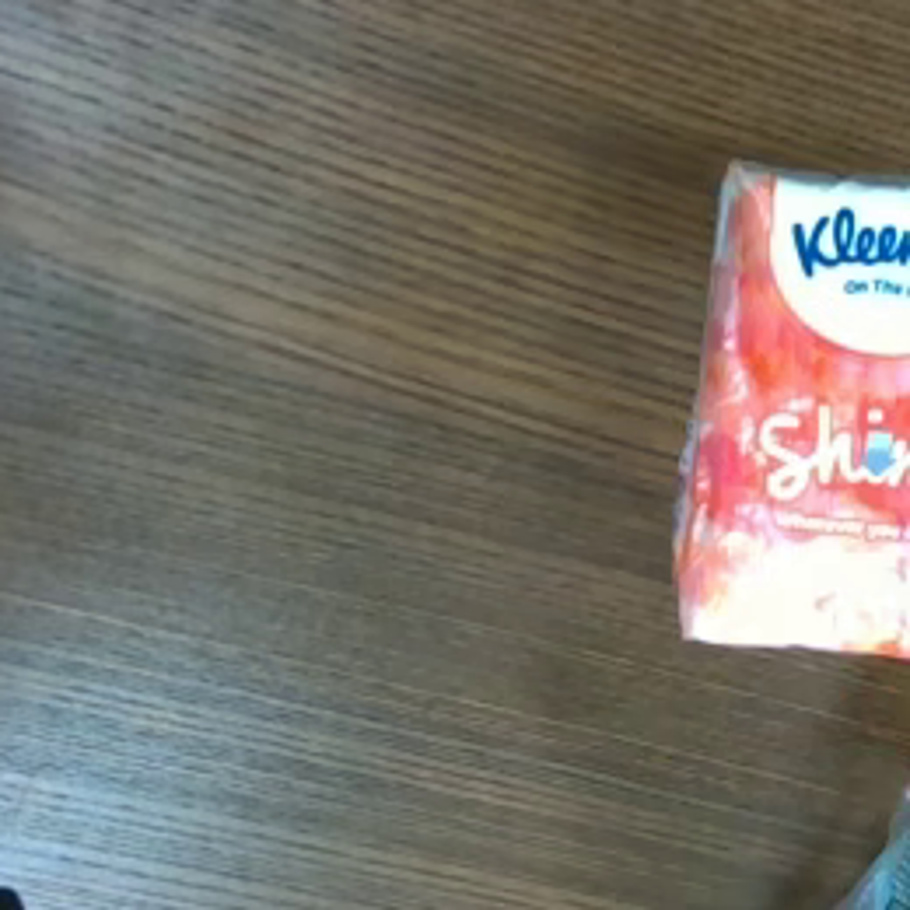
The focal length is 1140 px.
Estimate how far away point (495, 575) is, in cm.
21.2
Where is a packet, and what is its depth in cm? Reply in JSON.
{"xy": [876, 288], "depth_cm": 17.0}
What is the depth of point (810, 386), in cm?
17.4
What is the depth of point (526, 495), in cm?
20.9
